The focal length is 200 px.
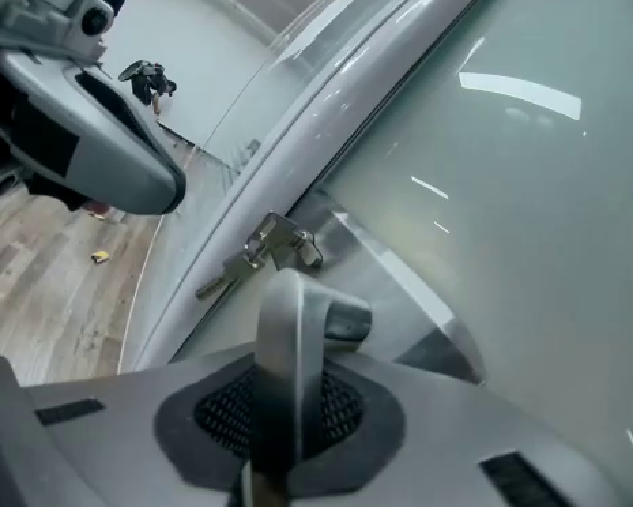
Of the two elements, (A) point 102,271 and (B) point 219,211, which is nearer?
(B) point 219,211

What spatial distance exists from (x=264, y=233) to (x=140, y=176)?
0.09 meters

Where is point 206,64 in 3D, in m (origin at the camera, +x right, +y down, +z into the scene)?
(-1.805, -3.311, 2.408)

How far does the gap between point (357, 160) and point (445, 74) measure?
4.65 inches

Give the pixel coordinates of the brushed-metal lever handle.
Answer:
(290, 311)

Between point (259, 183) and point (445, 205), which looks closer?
point (445, 205)

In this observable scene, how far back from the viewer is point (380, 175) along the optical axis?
0.509 feet

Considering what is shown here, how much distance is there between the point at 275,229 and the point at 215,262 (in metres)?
0.11

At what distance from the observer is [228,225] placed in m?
0.20

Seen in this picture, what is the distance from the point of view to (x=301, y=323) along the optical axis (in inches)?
3.08

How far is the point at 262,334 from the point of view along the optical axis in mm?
83

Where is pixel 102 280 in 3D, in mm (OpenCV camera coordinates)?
(-1031, 155, 683)

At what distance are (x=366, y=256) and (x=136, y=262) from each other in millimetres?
1474

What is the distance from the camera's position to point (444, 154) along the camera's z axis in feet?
0.41

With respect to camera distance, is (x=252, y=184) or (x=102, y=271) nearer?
(x=252, y=184)

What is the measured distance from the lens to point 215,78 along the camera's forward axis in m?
2.60

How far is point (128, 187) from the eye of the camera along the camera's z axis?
6.3 centimetres

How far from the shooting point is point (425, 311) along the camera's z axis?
0.339ft
